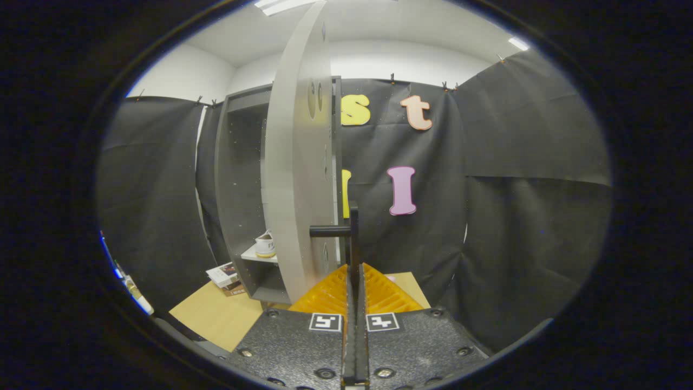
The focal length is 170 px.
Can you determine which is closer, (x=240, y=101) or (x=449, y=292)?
(x=240, y=101)

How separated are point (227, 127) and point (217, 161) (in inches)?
5.62

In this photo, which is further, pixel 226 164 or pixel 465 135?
pixel 465 135

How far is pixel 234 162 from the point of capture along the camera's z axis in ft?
1.632

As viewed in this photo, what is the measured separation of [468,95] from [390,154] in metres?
0.721

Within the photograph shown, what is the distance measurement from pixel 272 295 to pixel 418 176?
3.278ft

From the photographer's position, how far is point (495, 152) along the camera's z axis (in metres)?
0.642

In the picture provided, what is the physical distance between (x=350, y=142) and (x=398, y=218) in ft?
1.879

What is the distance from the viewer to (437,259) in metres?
0.995

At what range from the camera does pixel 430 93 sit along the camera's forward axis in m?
0.874

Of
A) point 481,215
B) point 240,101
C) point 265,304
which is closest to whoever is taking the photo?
point 240,101

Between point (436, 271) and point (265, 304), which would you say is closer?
point (265, 304)

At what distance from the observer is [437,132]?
35.46 inches

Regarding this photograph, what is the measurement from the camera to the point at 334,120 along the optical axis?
1.379 ft

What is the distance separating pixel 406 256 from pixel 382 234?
24.7 cm

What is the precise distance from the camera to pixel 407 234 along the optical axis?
39.25 inches

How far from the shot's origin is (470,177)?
0.870 meters

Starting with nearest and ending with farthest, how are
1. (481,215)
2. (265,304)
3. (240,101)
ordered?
(240,101), (265,304), (481,215)

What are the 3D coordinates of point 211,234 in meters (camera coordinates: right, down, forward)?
(-1.028, 0.319, 0.934)

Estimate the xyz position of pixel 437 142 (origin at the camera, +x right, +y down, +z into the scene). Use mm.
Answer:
(513, -373, 911)

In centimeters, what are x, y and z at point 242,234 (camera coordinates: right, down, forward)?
(-39.8, 15.6, 53.0)

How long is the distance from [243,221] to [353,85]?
107.3cm

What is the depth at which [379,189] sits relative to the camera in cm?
97.4
